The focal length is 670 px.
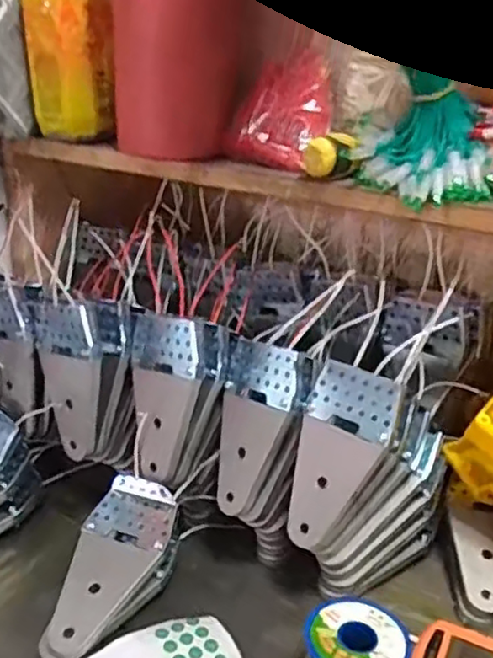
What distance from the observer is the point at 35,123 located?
23.66 inches

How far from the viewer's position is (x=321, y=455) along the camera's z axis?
48.4 centimetres

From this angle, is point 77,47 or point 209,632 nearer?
point 209,632

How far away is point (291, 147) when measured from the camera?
0.514 m

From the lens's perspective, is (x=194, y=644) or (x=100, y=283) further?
(x=100, y=283)

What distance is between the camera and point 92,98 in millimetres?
574

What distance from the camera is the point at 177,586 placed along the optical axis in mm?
521

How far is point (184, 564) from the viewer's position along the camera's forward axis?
0.544 metres

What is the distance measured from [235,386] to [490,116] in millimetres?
262

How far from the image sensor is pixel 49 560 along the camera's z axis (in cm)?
54.9

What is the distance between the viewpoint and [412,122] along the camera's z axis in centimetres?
47.2

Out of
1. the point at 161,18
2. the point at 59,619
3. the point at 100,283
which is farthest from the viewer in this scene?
the point at 100,283

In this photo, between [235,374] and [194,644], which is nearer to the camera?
[194,644]

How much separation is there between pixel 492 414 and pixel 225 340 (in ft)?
0.685

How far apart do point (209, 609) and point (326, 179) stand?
1.102ft

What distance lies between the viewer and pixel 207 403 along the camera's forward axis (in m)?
0.533

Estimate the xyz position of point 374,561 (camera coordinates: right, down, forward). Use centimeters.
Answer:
(10.2, 18.5, 52.2)

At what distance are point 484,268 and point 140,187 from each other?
1.199 ft

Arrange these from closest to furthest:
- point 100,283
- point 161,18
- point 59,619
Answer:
point 59,619 < point 161,18 < point 100,283

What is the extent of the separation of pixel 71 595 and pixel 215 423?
0.570 ft

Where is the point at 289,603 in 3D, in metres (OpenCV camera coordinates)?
(0.035, 0.219, 0.516)

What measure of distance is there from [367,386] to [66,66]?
354 mm

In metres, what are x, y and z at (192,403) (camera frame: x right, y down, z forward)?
(-0.043, 0.059, 0.520)
